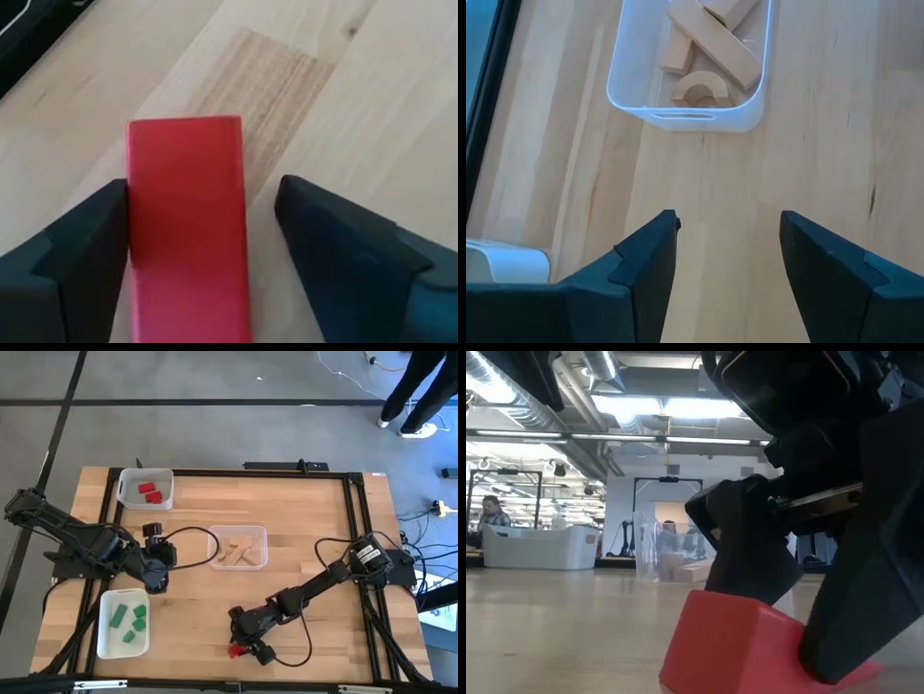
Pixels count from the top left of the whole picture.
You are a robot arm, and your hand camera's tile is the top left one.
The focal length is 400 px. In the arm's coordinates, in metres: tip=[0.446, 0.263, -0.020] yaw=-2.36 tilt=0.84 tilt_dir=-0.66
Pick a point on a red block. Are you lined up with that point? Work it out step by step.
Red block: at (188, 223)
Going straight down, the gripper lands at: (215, 198)
Error right in the image ≈ -0.006 m
Error up in the image ≈ -0.011 m
Image right, in the arm's axes = (cos(yaw), sin(yaw)) = (cos(-2.36), sin(-2.36)) = (-0.710, -0.704)
Image up, in the arm's axes = (-sin(yaw), cos(yaw)) = (0.704, -0.710)
Move = error right × image right + error up × image up = -0.006 × (-0.710, -0.704) + (-0.011) × (0.704, -0.710) = (-0.003, 0.012) m
Target = tip + move = (0.446, 0.263) + (-0.003, 0.012) = (0.443, 0.275) m
Distance to move = √((-0.003)² + 0.012²) = 0.012 m
Lined up (within 0.02 m)? 0.012 < 0.02, so yes
